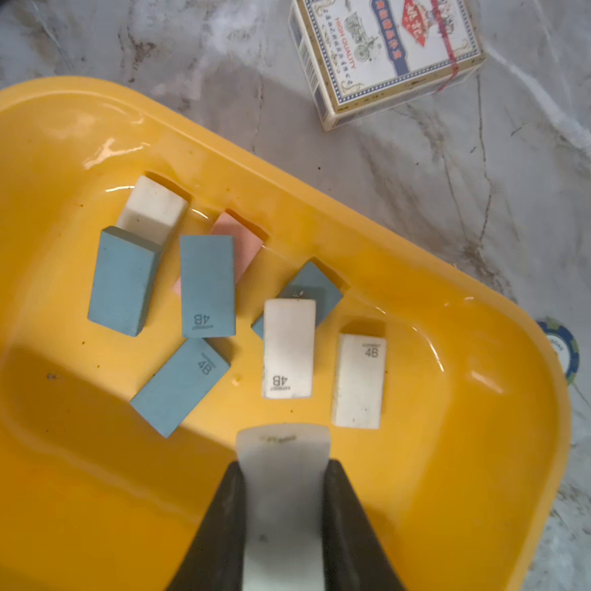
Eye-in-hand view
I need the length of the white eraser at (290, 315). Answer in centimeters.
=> 4.4 cm.
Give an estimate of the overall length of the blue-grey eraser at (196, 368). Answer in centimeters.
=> 4.4 cm.
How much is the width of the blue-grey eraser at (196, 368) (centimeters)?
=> 2.3 cm.
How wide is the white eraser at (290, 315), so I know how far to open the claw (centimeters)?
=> 2.2 cm.
